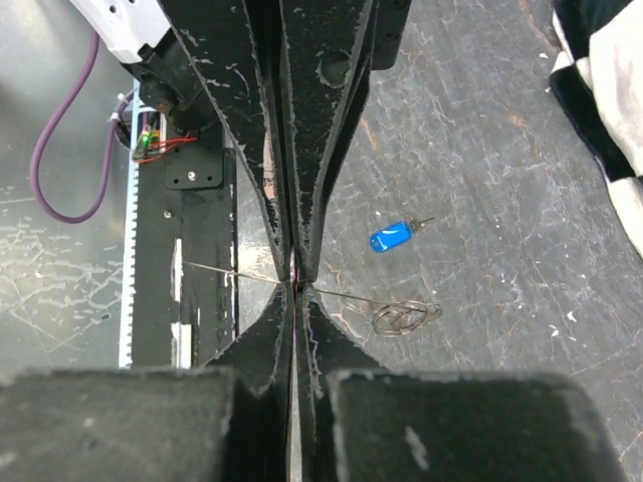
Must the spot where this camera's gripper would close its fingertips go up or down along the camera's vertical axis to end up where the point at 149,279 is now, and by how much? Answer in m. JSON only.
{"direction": "down", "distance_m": 0.026}

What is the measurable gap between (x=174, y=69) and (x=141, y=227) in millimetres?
187

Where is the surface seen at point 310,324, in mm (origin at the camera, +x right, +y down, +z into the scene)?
(-3, 20, 102)

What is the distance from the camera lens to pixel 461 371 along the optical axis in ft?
1.475

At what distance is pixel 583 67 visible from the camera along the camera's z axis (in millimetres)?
498

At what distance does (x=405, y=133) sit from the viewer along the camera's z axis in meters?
0.517

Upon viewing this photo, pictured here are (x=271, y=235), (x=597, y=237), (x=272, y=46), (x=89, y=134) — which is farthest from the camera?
(x=89, y=134)

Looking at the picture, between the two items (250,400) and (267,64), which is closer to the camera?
(250,400)

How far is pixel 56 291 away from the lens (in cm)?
47.4

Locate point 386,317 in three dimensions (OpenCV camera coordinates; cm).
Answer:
(6.8, 8.1, 46.5)

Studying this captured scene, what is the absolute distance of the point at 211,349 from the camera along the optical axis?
18.05 inches

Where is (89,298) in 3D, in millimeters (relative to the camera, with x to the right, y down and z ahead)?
(-260, 65, 472)

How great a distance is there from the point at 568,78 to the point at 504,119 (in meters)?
0.083

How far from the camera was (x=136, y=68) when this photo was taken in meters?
0.393

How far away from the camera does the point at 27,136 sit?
0.524 meters

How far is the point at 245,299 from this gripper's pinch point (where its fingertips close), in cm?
33.4

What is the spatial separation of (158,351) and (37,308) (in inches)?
5.94

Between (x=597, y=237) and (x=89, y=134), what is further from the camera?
(x=89, y=134)

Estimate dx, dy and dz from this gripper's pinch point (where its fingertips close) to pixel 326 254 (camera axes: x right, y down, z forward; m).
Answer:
(0.013, -0.002, 0.334)

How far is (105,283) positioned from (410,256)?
341 millimetres

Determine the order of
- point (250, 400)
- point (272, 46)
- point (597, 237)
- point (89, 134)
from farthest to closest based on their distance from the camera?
point (89, 134) > point (597, 237) > point (272, 46) > point (250, 400)

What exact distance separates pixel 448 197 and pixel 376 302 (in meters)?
0.145

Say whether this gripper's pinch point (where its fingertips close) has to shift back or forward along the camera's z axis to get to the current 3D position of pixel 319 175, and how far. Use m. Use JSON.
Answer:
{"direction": "back", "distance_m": 0.023}

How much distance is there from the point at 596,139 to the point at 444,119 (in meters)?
0.165

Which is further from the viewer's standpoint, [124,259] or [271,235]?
[124,259]

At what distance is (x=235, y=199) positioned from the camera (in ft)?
1.649

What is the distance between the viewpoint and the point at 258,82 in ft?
0.353
